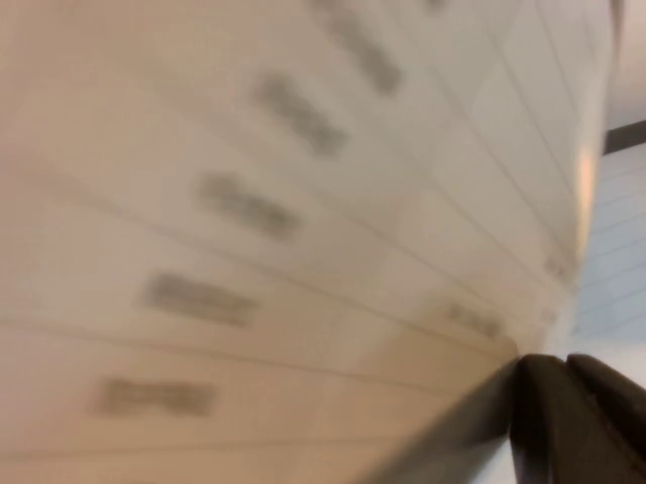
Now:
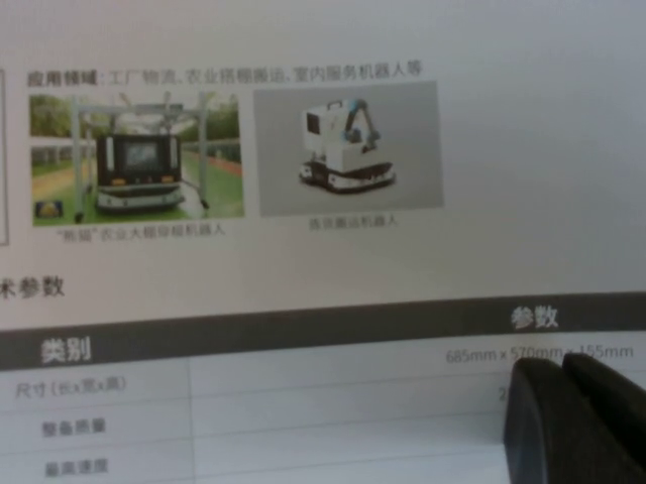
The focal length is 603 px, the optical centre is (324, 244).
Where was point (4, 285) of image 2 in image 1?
out of view
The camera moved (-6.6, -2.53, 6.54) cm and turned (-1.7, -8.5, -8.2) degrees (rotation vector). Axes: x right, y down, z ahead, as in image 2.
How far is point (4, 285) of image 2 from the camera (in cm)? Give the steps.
Same point in image 1: out of view, so can't triangulate
Estimated depth ≈ 11.5 cm
